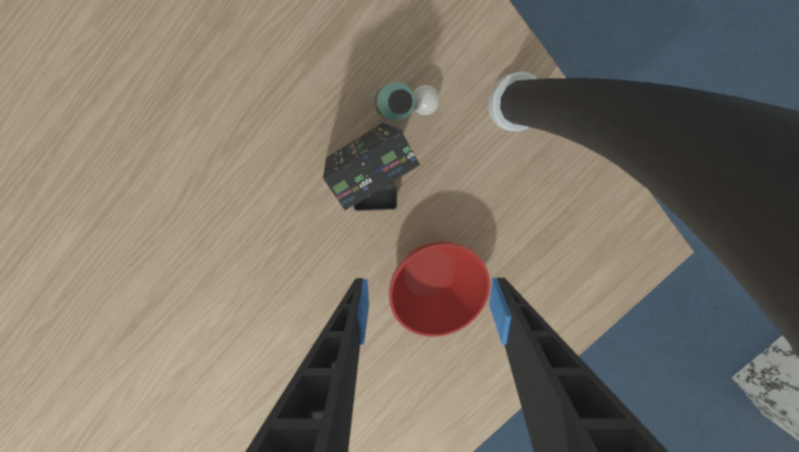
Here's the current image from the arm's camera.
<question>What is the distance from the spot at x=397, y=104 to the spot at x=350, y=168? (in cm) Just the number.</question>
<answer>10.5</answer>
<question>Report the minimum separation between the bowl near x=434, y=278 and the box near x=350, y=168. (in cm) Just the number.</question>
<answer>14.0</answer>
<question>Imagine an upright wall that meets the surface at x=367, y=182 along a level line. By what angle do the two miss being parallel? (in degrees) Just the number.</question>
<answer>90</answer>
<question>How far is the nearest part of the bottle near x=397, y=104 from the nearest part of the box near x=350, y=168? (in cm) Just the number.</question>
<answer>0.7</answer>
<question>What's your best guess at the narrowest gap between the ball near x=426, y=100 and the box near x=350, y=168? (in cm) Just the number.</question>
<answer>4.9</answer>
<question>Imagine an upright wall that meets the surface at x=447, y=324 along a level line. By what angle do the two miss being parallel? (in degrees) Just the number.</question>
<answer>15</answer>
